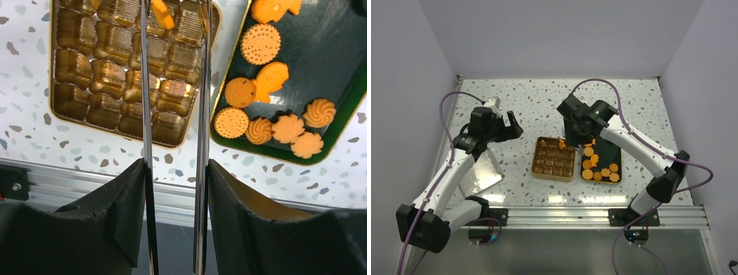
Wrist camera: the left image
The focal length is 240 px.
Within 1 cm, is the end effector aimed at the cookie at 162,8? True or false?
false
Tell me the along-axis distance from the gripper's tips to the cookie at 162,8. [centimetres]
16.5 cm
